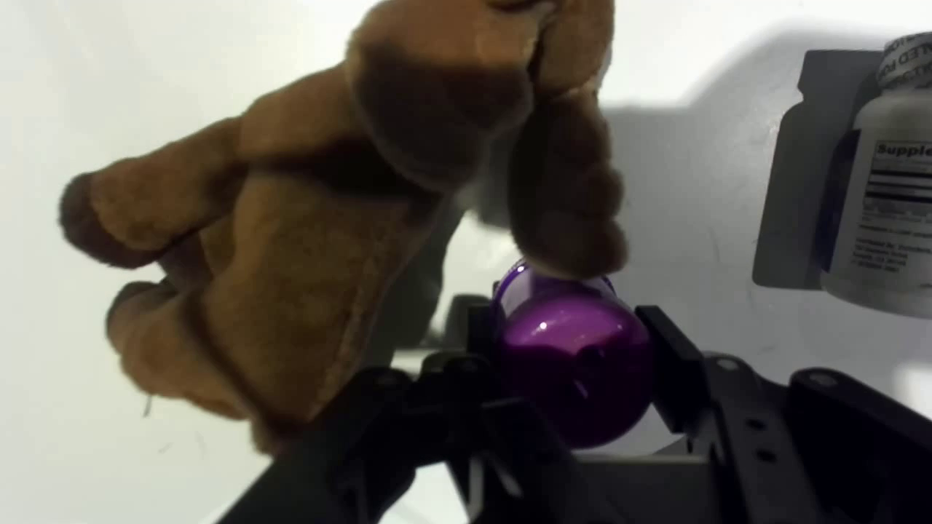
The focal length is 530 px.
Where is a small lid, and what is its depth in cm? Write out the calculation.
Location: (904, 73)
Edge pixels: (904, 36), (904, 89)
Apparent size = 89 - 36 = 53 px
Real size ≈ 1.6 cm
Depth = focal length · real size / apparent size = 530 · 1.6 / 53 = 16.0 cm
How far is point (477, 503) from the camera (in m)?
0.10
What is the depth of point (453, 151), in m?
0.11
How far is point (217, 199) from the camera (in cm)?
16.2
